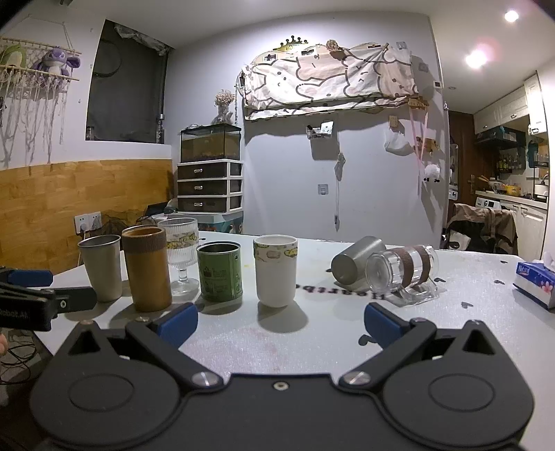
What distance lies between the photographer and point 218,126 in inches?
49.01

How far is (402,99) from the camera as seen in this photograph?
1.045 meters

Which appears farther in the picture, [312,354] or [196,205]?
[196,205]

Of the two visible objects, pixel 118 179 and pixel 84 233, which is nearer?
pixel 84 233

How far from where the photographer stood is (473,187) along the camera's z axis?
8.770ft

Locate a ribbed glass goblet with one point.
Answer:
[180, 254]

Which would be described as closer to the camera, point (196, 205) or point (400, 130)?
point (400, 130)

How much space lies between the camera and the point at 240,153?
142.9 cm

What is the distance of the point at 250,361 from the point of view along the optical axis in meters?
0.262

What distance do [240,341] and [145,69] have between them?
1.836m

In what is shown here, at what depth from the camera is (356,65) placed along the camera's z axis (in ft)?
3.563

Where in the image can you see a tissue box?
(534,282)

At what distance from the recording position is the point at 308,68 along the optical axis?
1.170m

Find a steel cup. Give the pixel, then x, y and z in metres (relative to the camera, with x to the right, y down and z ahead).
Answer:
[353, 258], at (0.122, 0.030, 0.438)

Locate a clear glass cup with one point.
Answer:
(401, 269)

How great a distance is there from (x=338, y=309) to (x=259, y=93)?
130.7cm

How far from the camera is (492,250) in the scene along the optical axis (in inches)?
40.92

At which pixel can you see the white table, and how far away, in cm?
(329,332), 31.7 cm

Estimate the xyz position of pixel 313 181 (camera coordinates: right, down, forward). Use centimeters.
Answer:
(16.0, -32.1, 134.3)

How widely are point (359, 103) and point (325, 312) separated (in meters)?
1.150

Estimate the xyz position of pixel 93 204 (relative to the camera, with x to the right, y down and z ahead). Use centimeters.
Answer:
(-96.8, -18.9, 104.6)

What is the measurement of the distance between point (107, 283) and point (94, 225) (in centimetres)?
97.5
